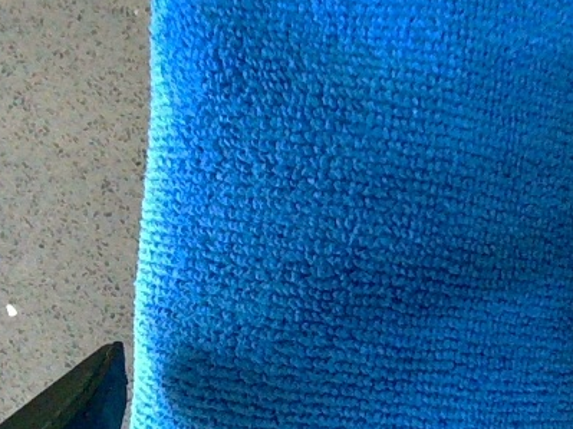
**What's the approach distance from the fingertips to the towel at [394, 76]? Measure in mm. Roughly is fine. Spell it out.**
Thirteen millimetres

**Could you tell me how far to the left or right the towel is from the fingers? Measure in mm. Roughly is fine. Spell it out.**
Right by six millimetres

**In the robot's wrist image, does the tool tip move up or down to aim at the towel?**
Up

